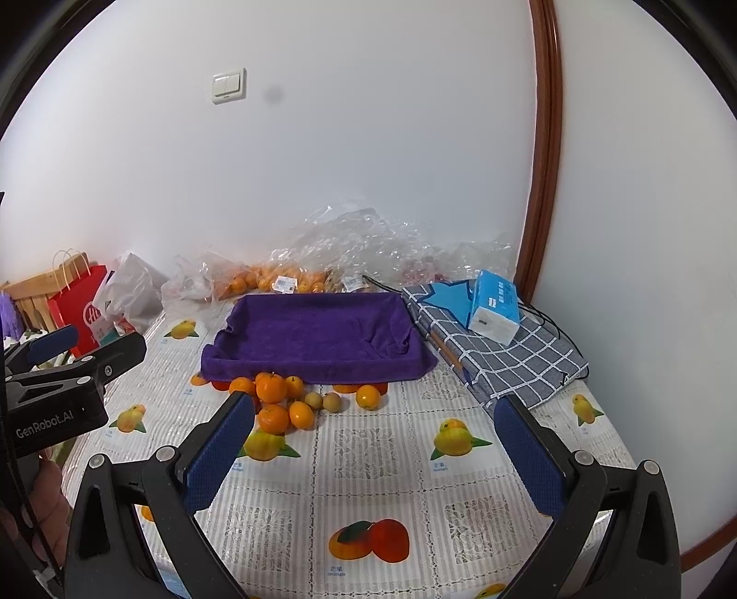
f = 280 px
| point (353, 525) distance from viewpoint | 9.4in |
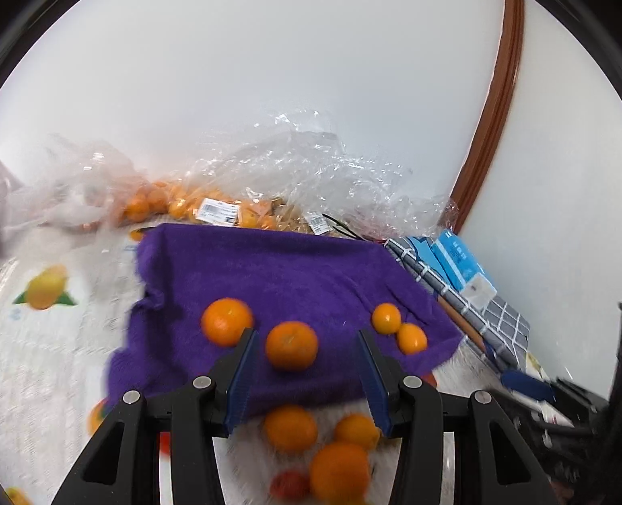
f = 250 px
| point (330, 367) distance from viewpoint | 7.9in |
